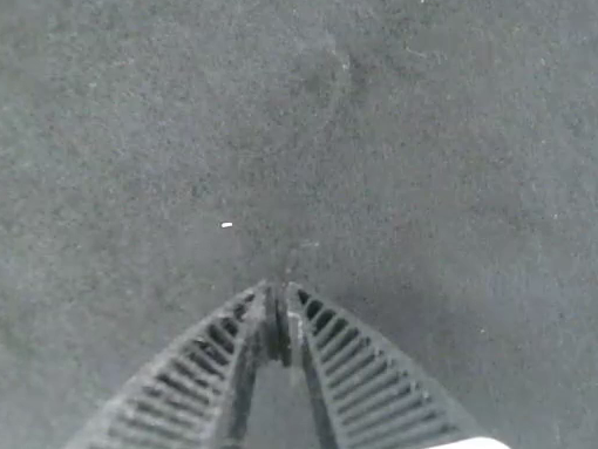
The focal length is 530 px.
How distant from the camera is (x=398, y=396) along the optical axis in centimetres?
9.3

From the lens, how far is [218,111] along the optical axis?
14.5 centimetres

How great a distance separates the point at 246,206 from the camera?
0.145 meters

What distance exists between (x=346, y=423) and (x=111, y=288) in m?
0.078

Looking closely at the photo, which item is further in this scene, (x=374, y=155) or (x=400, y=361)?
(x=374, y=155)

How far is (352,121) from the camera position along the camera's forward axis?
0.149m

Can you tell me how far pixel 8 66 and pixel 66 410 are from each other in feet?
0.292

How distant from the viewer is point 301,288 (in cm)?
12.6

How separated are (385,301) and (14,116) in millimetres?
109

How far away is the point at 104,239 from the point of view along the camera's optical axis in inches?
5.53

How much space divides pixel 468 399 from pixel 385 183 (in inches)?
2.57

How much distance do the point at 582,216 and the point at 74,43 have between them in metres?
0.150

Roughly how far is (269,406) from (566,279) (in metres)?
0.093

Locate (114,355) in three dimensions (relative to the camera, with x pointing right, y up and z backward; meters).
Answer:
(-0.047, -0.034, -0.139)

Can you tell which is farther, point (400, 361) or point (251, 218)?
point (251, 218)

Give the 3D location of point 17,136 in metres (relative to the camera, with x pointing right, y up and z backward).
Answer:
(-0.072, 0.022, -0.140)

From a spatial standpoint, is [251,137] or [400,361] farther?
[251,137]

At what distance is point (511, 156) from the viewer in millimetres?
154

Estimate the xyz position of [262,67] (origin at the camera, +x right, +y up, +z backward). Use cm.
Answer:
(-1.0, 4.3, -14.7)

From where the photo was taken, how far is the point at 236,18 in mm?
147

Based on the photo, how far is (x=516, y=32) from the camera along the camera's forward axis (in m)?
0.156
